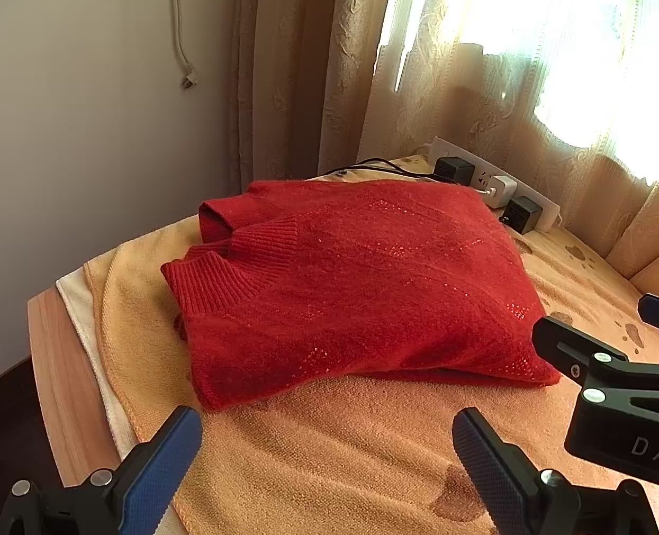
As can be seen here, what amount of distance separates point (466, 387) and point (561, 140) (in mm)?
439

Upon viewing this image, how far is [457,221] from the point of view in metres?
0.269

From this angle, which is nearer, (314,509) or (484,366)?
(314,509)

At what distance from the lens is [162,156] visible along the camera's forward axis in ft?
2.630

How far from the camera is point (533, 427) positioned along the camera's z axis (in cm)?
18.1

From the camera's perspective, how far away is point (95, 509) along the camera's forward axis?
0.045 metres

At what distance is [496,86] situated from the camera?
45.9 cm

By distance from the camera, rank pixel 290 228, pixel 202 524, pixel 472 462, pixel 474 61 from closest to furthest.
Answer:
pixel 472 462, pixel 202 524, pixel 290 228, pixel 474 61

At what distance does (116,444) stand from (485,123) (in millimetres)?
667

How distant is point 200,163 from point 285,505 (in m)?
0.952

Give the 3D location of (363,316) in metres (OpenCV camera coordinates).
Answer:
(0.019, 0.027, 0.177)

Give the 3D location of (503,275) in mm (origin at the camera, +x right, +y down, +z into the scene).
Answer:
(132, 3, 223)

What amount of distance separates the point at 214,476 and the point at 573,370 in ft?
0.582

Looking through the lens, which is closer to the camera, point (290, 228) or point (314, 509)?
point (314, 509)

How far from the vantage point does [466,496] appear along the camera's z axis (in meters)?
0.143

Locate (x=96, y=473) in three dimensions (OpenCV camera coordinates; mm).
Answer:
(-64, 52, 57)

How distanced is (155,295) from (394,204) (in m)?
0.217

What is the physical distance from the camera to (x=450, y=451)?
16.8cm

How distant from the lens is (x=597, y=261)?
398mm

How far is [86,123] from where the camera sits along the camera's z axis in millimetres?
592

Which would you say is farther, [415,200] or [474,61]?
[474,61]

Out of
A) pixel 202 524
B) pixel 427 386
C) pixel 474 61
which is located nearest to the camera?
pixel 202 524

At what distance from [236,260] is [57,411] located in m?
0.176
